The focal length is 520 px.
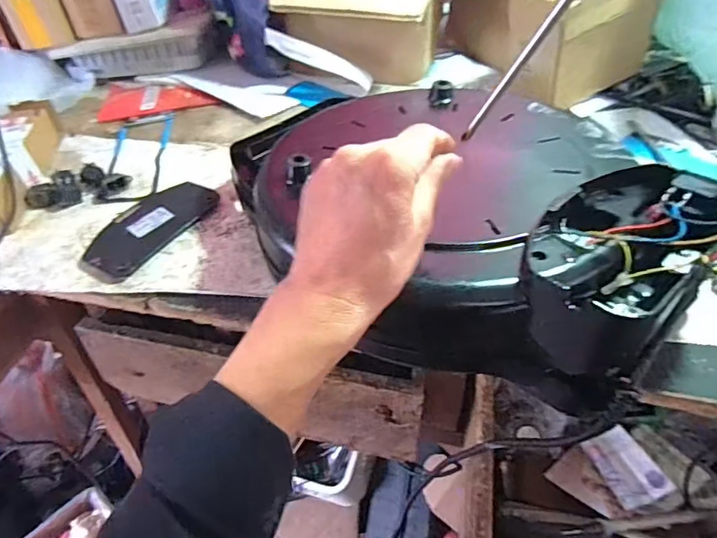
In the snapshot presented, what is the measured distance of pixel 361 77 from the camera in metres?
0.739

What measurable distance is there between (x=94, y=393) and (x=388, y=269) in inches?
27.68

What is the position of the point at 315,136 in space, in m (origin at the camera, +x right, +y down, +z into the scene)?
(-0.048, -0.133, 0.522)

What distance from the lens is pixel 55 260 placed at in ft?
1.760

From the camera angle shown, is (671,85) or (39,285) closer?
(39,285)

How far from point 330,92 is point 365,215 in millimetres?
513

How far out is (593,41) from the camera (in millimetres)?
655

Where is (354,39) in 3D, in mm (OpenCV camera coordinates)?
(-12, -332, 759)

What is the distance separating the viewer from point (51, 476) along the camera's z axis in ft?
3.479

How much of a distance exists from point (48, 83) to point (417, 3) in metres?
0.657

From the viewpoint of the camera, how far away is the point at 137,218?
0.579m

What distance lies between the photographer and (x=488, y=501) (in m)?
0.454

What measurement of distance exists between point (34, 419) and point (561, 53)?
1.188 metres

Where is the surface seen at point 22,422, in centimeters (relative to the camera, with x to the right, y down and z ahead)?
(-74.0, 33.8, 103.8)

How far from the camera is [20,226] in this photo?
1.914 feet

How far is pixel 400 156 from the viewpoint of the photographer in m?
0.294

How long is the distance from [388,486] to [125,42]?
2.828 ft

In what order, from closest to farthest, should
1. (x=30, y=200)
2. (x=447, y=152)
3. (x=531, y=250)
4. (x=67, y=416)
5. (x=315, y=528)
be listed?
(x=447, y=152) < (x=531, y=250) < (x=30, y=200) < (x=315, y=528) < (x=67, y=416)

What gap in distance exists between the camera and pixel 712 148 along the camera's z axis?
2.156ft

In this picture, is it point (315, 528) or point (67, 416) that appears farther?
point (67, 416)

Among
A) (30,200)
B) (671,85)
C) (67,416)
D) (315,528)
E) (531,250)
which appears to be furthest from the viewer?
(67,416)

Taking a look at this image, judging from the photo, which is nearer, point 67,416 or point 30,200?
point 30,200

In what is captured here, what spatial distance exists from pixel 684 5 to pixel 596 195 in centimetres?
38.5
